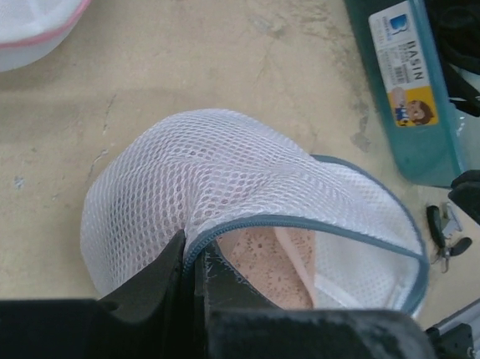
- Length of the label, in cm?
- 12.3 centimetres
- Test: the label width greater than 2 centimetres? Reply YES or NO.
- YES
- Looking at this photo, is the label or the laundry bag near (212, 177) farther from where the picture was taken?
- the label
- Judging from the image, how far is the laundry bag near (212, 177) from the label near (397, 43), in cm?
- 30.2 centimetres
